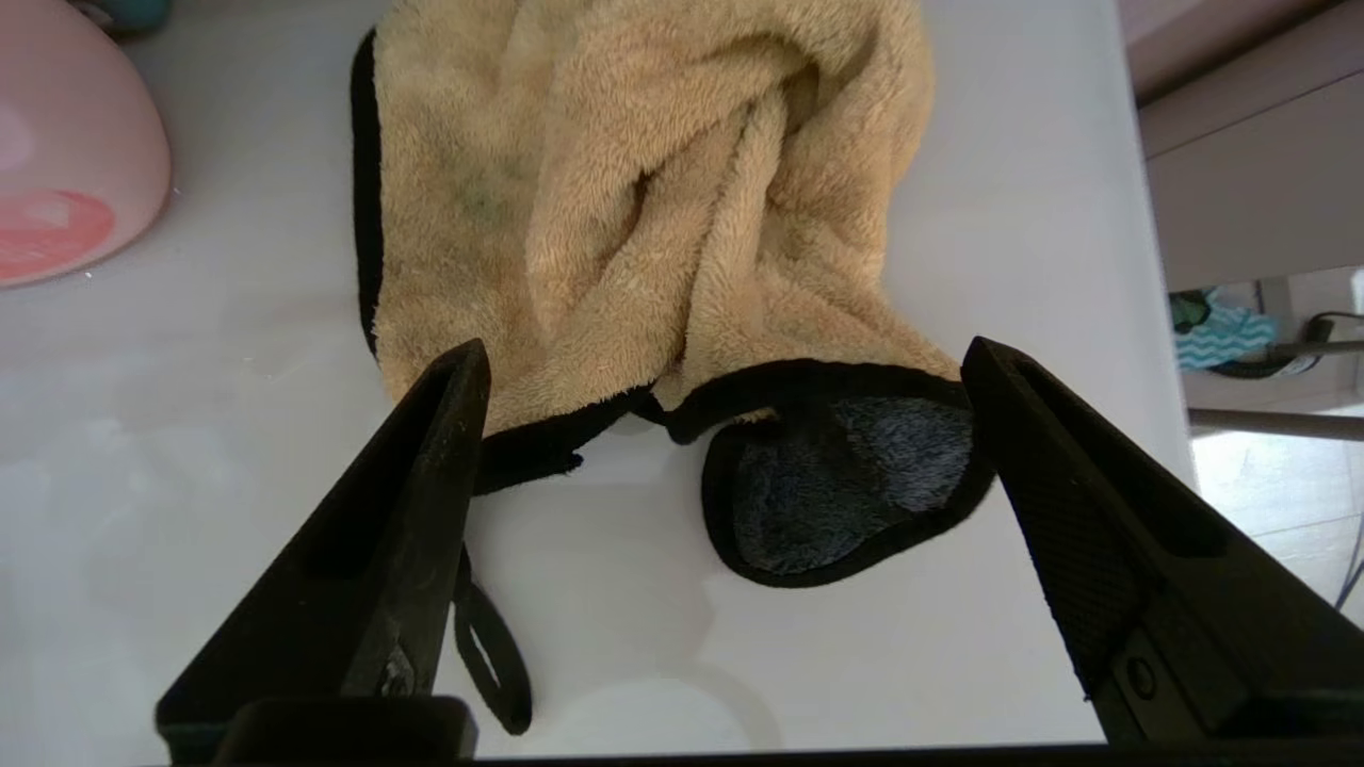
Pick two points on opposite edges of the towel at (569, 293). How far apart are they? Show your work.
Physical size ≈ 13.2 cm
Opposite edges: (360, 293), (882, 293)
Size in the image = 882 - 360 = 522 px
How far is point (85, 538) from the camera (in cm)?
16.6
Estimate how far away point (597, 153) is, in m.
0.137
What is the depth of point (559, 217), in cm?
14.2
